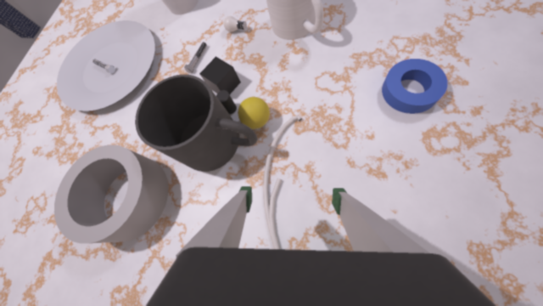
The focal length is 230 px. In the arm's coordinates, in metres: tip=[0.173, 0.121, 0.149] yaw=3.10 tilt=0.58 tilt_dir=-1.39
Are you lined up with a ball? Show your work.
Ball: at (254, 112)
Where the gripper would land: (299, 207)
Error right in the image: about -0.048 m
Error up in the image: about 0.103 m
Image right, in the arm's axes = (cos(yaw), sin(yaw)) = (cos(3.10), sin(3.10)) = (-0.999, 0.042)
Image up, in the arm's axes = (-sin(yaw), cos(yaw)) = (-0.042, -0.999)
Move = error right * image right + error up * image up = -0.048 * (-0.999, 0.042) + 0.103 * (-0.042, -0.999) = (0.044, -0.105) m
Target = tip + move = (0.173, 0.121) + (0.044, -0.105) = (0.217, 0.016) m
Distance to move = sqrt(0.044^2 + (-0.105)^2) = 0.114 m
Lined up (within 0.02 m)? 0.114 >= 0.02, so no
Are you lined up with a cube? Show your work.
Cube: at (220, 76)
Where the gripper would land: (299, 207)
Error right in the image: about -0.098 m
Error up in the image: about 0.162 m
Image right, in the arm's axes = (cos(yaw), sin(yaw)) = (cos(3.10), sin(3.10)) = (-0.999, 0.042)
Image up, in the arm's axes = (-sin(yaw), cos(yaw)) = (-0.042, -0.999)
Move = error right * image right + error up * image up = -0.098 * (-0.999, 0.042) + 0.162 * (-0.042, -0.999) = (0.091, -0.166) m
Target = tip + move = (0.173, 0.121) + (0.091, -0.166) = (0.264, -0.045) m
Distance to move = sqrt(0.091^2 + (-0.166)^2) = 0.189 m
Lined up (within 0.02 m)? 0.189 >= 0.02, so no
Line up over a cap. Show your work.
Cap: at (226, 101)
Where the gripper would land: (299, 207)
Error right in the image: about -0.086 m
Error up in the image: about 0.127 m
Image right, in the arm's axes = (cos(yaw), sin(yaw)) = (cos(3.10), sin(3.10)) = (-0.999, 0.042)
Image up, in the arm's axes = (-sin(yaw), cos(yaw)) = (-0.042, -0.999)
Move = error right * image right + error up * image up = -0.086 * (-0.999, 0.042) + 0.127 * (-0.042, -0.999) = (0.081, -0.130) m
Target = tip + move = (0.173, 0.121) + (0.081, -0.130) = (0.254, -0.009) m
Distance to move = sqrt(0.081^2 + (-0.130)^2) = 0.153 m
Lined up already (within 0.02 m)? 0.153 >= 0.02, so no
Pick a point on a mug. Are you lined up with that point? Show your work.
Mug: at (184, 117)
Where the gripper would land: (299, 207)
Error right in the image: about -0.148 m
Error up in the image: about 0.113 m
Image right, in the arm's axes = (cos(yaw), sin(yaw)) = (cos(3.10), sin(3.10)) = (-0.999, 0.042)
Image up, in the arm's axes = (-sin(yaw), cos(yaw)) = (-0.042, -0.999)
Move = error right * image right + error up * image up = -0.148 * (-0.999, 0.042) + 0.113 * (-0.042, -0.999) = (0.143, -0.119) m
Target = tip + move = (0.173, 0.121) + (0.143, -0.119) = (0.316, 0.002) m
Distance to move = sqrt(0.143^2 + (-0.119)^2) = 0.186 m
Lined up (within 0.02 m)? 0.186 >= 0.02, so no
